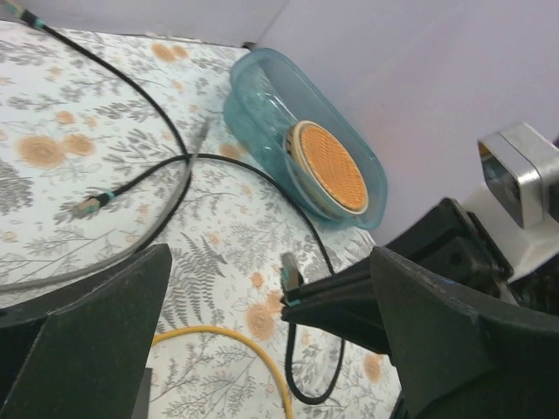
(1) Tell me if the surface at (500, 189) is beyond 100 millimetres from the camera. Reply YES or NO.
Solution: YES.
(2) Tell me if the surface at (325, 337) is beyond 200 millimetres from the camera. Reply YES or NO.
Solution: YES.
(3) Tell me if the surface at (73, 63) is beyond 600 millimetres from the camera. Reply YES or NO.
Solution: NO.
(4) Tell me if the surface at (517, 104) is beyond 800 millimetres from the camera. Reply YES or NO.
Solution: NO.
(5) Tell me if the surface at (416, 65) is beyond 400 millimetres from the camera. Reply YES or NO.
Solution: YES.
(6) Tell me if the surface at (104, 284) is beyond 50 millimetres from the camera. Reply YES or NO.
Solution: YES.
